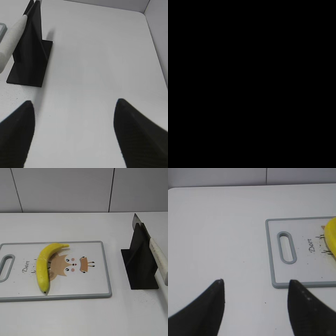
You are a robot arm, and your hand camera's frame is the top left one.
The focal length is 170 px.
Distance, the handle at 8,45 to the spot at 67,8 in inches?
16
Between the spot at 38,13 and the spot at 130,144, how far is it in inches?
14
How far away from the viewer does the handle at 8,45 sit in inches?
10
